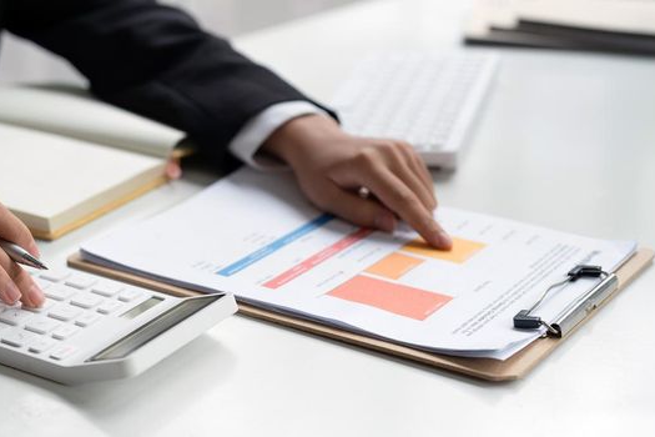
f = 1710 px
(1) Work out which of the white calculator seen at (74, 326) and the beige notebook cover seen at (20, 157) is closer to the camera.
Solution: The white calculator
(2) Work out which of the white paper document seen at (362, 266) and the point at (80, 5) is closer to the camera.
Solution: The white paper document seen at (362, 266)
(3) Work out which of the point at (507, 39) and the silver pen seen at (0, 241) is closer to the camera.
Solution: The silver pen seen at (0, 241)
(4) Checking: how far is the clipboard seen at (393, 348) from my camera right now in inches?
Solution: About 39.8 in
(5) How far from the camera would you say the point at (155, 362) is in inches?
Solution: About 38.2 in
(6) How far back from the lens is the point at (635, 305) in inches?
Solution: About 42.1 in
(7) Any idea how far the white paper document seen at (362, 266) is from the beige notebook cover seen at (20, 157) in inches?
Solution: About 11.9 in
